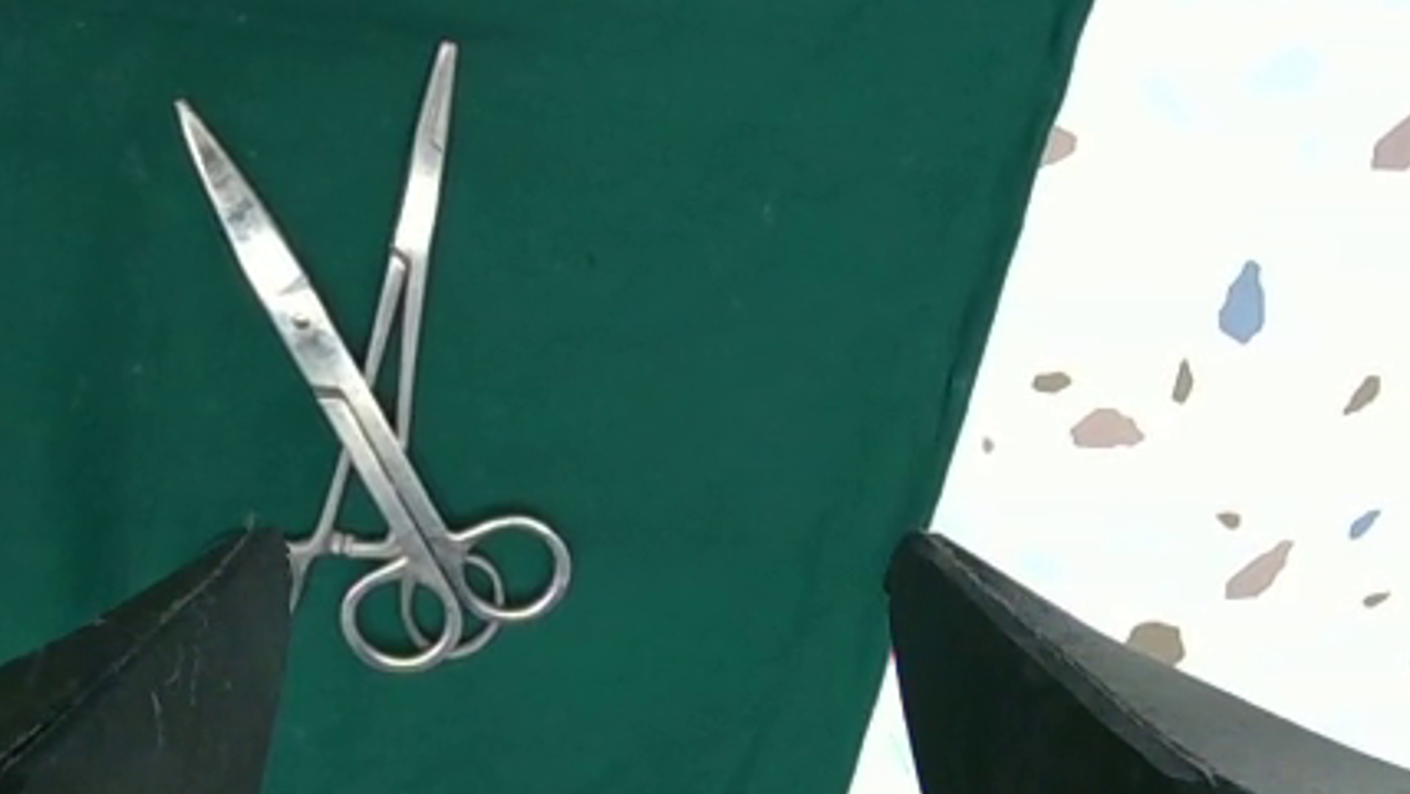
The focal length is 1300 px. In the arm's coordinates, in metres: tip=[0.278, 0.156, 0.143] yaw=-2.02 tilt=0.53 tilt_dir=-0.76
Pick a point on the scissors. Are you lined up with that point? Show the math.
Scissors: at (331, 364)
Where the gripper would land: (481, 269)
Offset right in the picture ≈ -0.032 m
Offset up in the picture ≈ -0.019 m
Picture right, in the arm's axes = (cos(yaw), sin(yaw)) = (cos(-2.02), sin(-2.02)) = (-0.434, -0.901)
Picture up, in the arm's axes = (-sin(yaw), cos(yaw)) = (0.901, -0.434)
Move = offset right * picture right + offset up * picture up = -0.032 * (-0.434, -0.901) + (-0.019) * (0.901, -0.434) = (-0.003, 0.037) m
Goal = tip + move = (0.278, 0.156) + (-0.003, 0.037) = (0.275, 0.193) m
Length of the move = sqrt((-0.003)^2 + 0.037^2) = 0.037 m
Lined up (within 0.02 m)? 0.037 >= 0.02, so no
